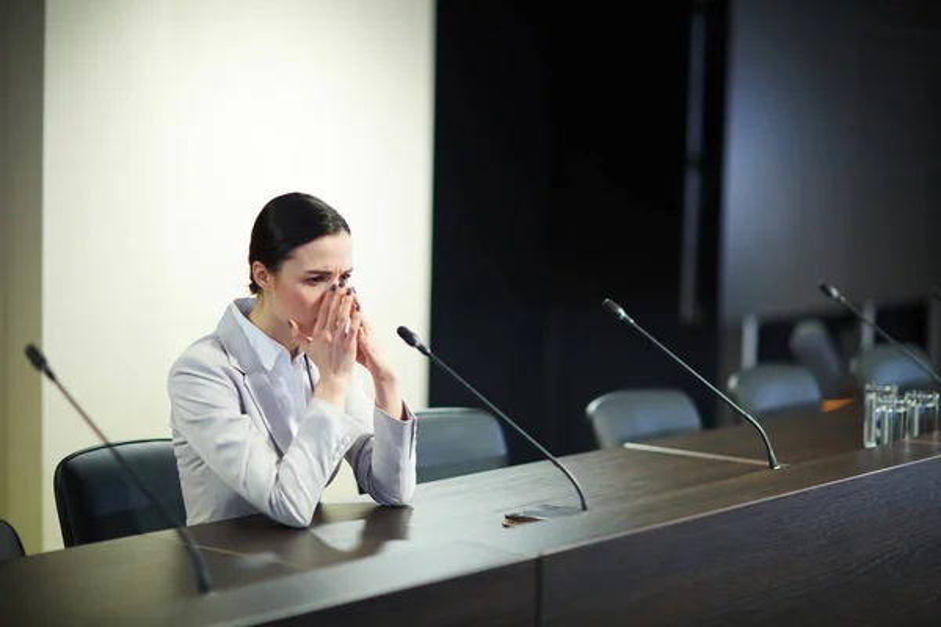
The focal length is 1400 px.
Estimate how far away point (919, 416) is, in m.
3.457
